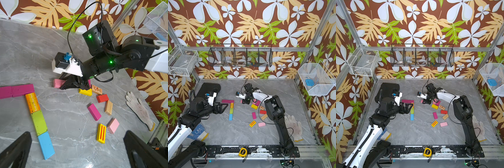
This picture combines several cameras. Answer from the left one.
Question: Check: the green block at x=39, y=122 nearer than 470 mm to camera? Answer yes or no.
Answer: Yes

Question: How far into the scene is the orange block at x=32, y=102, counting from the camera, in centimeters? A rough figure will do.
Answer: 28 cm from the camera.

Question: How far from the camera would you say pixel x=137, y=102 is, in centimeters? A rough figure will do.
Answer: Its depth is about 62 cm.

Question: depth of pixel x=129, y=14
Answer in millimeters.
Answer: 745 mm or so.

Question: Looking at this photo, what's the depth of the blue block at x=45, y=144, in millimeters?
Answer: About 252 mm from the camera.

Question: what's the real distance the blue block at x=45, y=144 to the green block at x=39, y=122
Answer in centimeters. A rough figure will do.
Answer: 6 cm or so.

